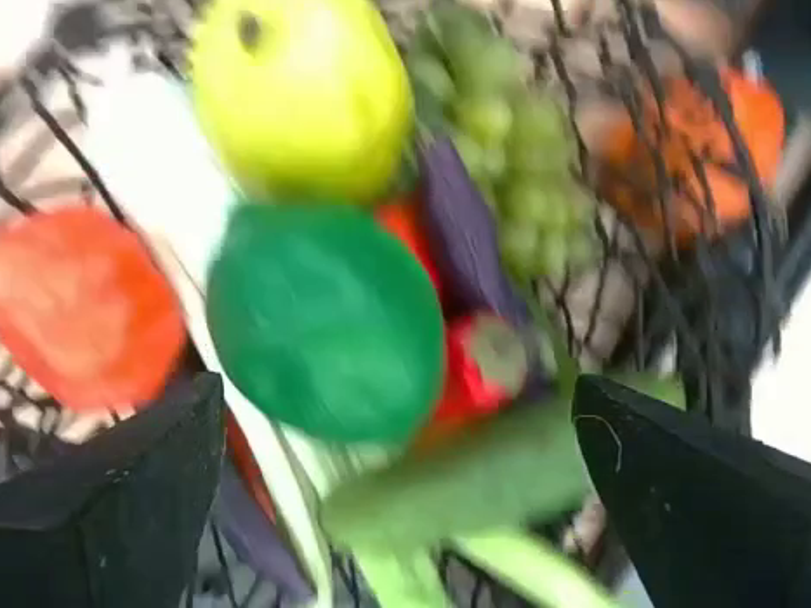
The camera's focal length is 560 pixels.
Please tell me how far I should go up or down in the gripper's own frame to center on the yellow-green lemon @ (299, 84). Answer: 5.7 cm up
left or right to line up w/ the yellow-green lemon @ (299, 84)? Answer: left
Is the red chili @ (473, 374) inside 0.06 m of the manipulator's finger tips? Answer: nope
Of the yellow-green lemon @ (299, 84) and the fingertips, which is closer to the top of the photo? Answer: the yellow-green lemon @ (299, 84)
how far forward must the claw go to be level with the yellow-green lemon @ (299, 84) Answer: about 7.0 cm
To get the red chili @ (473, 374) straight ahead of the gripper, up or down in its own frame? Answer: down
